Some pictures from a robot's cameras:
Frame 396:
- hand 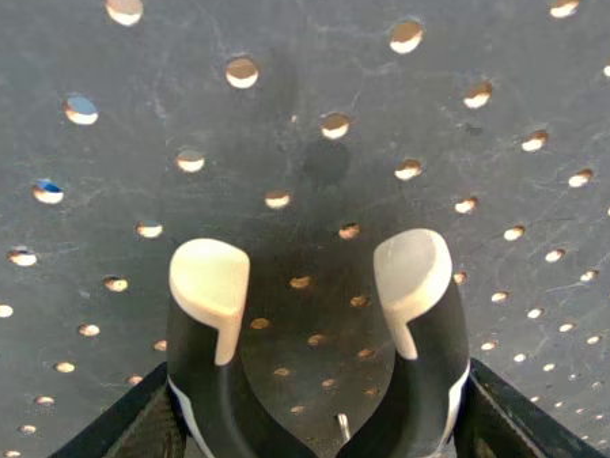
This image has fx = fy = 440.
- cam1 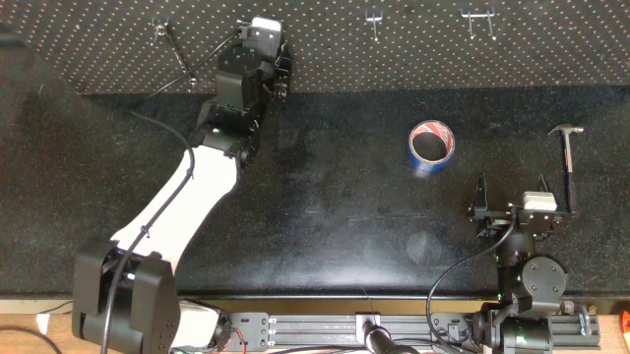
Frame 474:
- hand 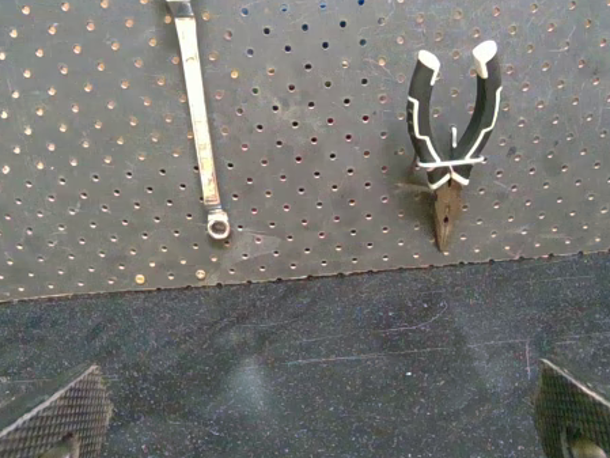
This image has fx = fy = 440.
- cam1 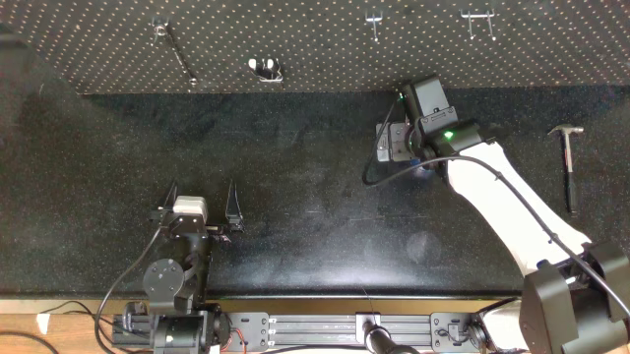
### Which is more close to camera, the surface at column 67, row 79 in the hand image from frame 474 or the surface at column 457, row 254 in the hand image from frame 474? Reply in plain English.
The surface at column 67, row 79 in the hand image from frame 474, by the look of it.

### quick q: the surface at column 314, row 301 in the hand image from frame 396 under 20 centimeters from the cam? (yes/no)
yes

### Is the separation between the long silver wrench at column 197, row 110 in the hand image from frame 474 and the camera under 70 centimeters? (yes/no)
yes

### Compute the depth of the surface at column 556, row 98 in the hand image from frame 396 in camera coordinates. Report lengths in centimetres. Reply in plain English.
It's roughly 9.0 centimeters from the lens.

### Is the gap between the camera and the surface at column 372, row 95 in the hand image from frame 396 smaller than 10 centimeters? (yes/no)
yes

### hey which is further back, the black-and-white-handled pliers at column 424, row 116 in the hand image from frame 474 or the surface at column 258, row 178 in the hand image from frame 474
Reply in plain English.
I'd go with the surface at column 258, row 178 in the hand image from frame 474.

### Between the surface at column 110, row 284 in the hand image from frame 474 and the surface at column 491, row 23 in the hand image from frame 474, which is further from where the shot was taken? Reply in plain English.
Farther: the surface at column 110, row 284 in the hand image from frame 474

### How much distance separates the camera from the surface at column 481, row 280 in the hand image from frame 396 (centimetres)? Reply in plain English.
The camera is 12.1 centimeters from the surface at column 481, row 280 in the hand image from frame 396.

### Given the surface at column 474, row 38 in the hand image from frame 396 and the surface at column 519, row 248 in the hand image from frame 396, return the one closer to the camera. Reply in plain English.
The closer one is the surface at column 474, row 38 in the hand image from frame 396.

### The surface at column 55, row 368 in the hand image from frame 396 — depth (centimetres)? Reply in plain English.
12.5 centimeters, roughly.

